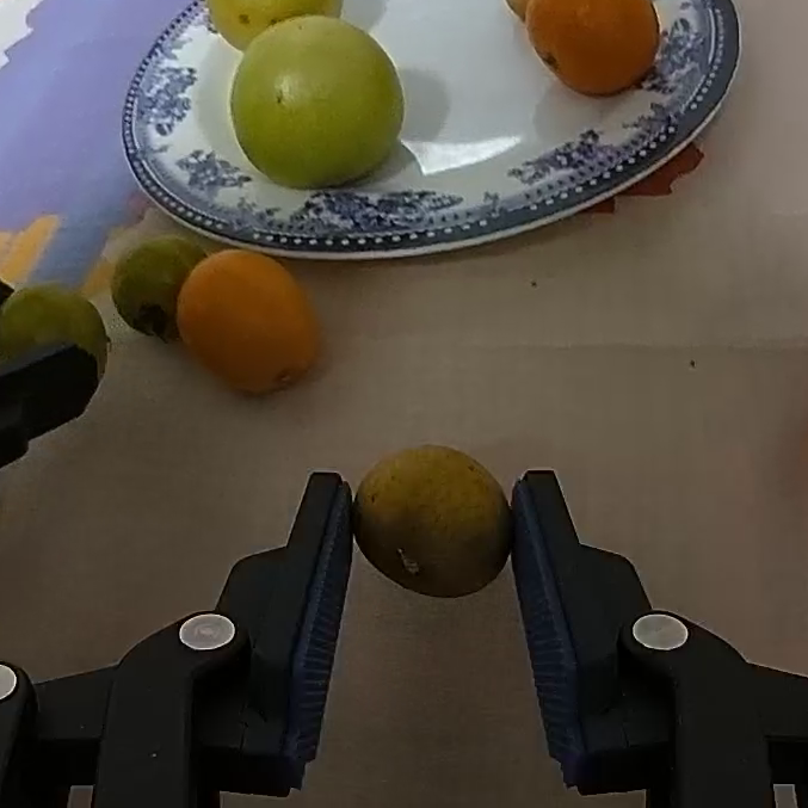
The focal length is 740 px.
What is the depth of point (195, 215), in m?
0.20
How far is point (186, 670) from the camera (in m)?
0.07
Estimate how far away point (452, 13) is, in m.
0.27
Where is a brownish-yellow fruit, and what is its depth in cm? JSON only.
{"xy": [432, 518], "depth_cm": 10.9}
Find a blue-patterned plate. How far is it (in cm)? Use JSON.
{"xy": [695, 94], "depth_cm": 19.8}
